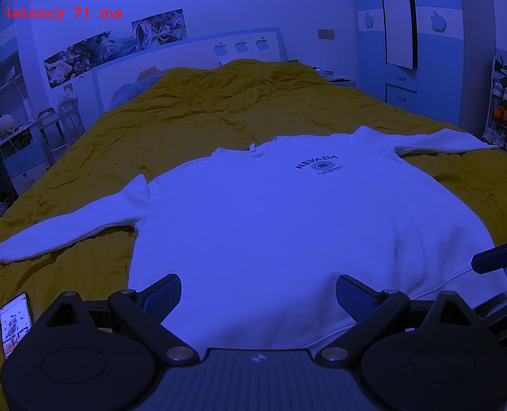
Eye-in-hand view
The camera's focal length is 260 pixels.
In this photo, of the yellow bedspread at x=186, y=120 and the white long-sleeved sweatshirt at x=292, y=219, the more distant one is the yellow bedspread.
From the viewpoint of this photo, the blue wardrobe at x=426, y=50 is 128 cm away.
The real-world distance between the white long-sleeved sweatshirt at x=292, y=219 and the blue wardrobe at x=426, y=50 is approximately 181 cm.
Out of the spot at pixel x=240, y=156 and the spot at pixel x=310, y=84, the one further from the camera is the spot at pixel x=310, y=84.
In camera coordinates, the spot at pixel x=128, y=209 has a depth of 48 cm.
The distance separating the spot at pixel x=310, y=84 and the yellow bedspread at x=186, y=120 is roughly 88 cm.
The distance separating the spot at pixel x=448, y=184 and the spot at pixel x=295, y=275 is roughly 46 cm.
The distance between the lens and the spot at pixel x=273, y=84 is 148 cm.
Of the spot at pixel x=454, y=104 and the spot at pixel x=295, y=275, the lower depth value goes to the spot at pixel x=295, y=275.
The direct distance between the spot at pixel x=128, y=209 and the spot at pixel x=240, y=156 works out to 30 cm.
